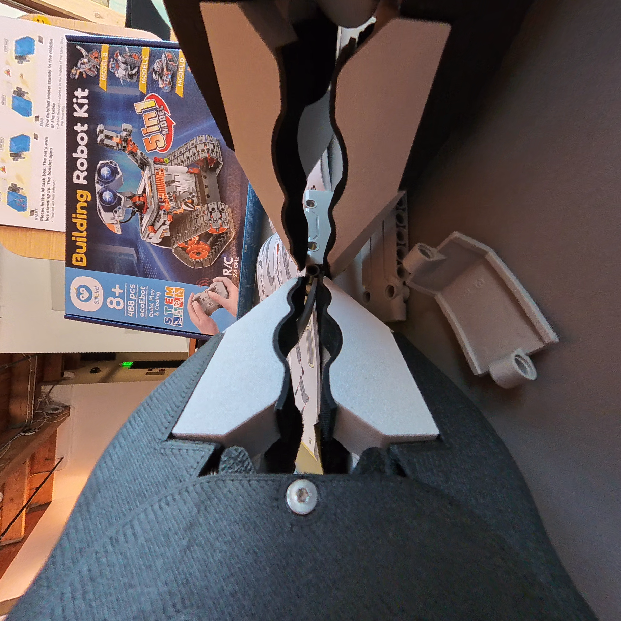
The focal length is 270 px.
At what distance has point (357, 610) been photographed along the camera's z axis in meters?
0.039

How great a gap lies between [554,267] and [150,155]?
1.235 feet

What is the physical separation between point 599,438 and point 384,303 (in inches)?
2.95

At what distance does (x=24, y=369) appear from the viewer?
488.0 cm

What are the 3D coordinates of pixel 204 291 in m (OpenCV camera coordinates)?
(-0.126, -0.024, 0.322)

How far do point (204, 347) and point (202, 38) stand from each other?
0.093 m

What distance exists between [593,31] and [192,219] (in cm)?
32.2

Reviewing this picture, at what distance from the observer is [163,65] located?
0.956 ft

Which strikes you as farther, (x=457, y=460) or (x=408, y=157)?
(x=408, y=157)

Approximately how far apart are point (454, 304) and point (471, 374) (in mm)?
24

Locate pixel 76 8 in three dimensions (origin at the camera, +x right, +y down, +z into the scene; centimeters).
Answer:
(-184.1, -237.8, 211.2)

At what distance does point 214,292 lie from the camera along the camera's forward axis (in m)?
0.322

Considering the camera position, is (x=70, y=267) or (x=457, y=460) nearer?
(x=457, y=460)

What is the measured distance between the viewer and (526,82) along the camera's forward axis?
0.078m

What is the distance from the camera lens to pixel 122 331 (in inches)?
157.19

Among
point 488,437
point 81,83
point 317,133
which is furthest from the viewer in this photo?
point 81,83

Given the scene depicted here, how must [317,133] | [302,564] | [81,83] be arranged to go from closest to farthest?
[302,564] → [317,133] → [81,83]

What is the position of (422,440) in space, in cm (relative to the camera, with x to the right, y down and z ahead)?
(2.6, 3.0, 6.4)

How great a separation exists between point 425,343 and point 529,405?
38mm

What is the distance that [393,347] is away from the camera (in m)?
0.090

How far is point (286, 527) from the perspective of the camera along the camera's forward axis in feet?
0.154

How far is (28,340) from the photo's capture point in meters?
3.576

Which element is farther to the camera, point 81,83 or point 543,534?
point 81,83
